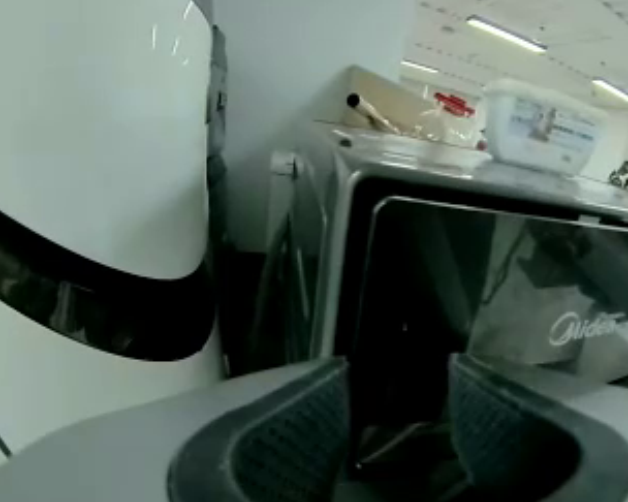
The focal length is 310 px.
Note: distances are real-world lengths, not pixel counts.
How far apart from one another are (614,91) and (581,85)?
23.19 inches

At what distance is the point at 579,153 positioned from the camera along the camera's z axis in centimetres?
27.8

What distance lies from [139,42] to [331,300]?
0.26m

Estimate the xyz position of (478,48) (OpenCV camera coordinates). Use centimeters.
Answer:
(219.4, -291.7, 344.4)

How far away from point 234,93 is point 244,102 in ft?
0.18

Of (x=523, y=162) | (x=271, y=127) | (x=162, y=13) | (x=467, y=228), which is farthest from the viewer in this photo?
(x=271, y=127)

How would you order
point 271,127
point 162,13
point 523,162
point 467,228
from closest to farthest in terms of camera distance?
point 467,228, point 162,13, point 523,162, point 271,127

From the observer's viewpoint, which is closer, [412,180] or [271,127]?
[412,180]

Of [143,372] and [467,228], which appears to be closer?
[467,228]

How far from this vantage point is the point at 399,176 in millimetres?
114

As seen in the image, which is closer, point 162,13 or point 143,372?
point 162,13

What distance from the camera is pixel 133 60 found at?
0.739ft

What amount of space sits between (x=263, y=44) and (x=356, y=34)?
0.43 metres

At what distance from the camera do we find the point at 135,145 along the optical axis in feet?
0.83

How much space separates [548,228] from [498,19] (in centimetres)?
429.3

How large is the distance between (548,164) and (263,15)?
4.344ft

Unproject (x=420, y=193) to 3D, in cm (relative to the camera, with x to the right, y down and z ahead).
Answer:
(4.0, -2.2, 11.2)

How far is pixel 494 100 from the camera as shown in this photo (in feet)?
0.96

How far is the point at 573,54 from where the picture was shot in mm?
2763

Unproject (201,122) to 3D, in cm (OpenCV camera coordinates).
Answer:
(-14.2, -15.0, 36.7)

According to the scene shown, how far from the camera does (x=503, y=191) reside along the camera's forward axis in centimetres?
10.8

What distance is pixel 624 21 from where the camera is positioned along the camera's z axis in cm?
160.2

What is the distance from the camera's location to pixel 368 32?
125.4 centimetres
